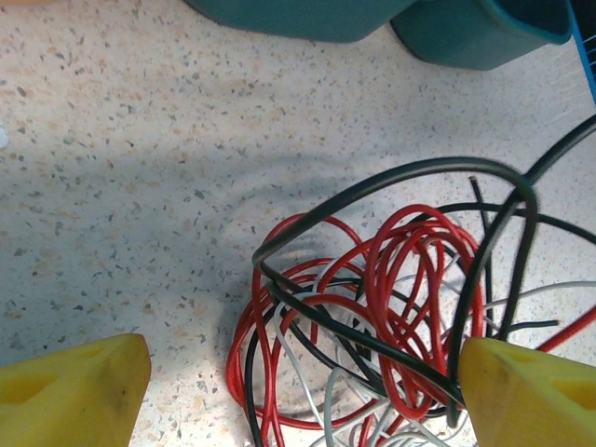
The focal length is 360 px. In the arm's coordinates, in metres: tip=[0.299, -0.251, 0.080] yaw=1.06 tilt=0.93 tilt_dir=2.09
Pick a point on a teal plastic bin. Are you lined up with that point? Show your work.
Teal plastic bin: pixel (477, 34)
Going straight down, the gripper lands at: (208, 344)
Offset right in the image ~ 0.147 m
Offset up in the image ~ 0.194 m
Image right, in the arm's axes = (cos(yaw), sin(yaw)) = (cos(1.06), sin(1.06)) = (0.489, 0.872)
Image up, in the arm's axes = (-sin(yaw), cos(yaw)) = (-0.872, 0.489)
Move = offset right * image right + offset up * image up = 0.147 * (0.489, 0.872) + 0.194 * (-0.872, 0.489) = (-0.097, 0.223) m
Goal = tip + move = (0.299, -0.251) + (-0.097, 0.223) = (0.202, -0.028) m
Length of the move = sqrt((-0.097)**2 + 0.223**2) = 0.243 m
Lined up (within 0.02 m)? 0.243 >= 0.02, so no
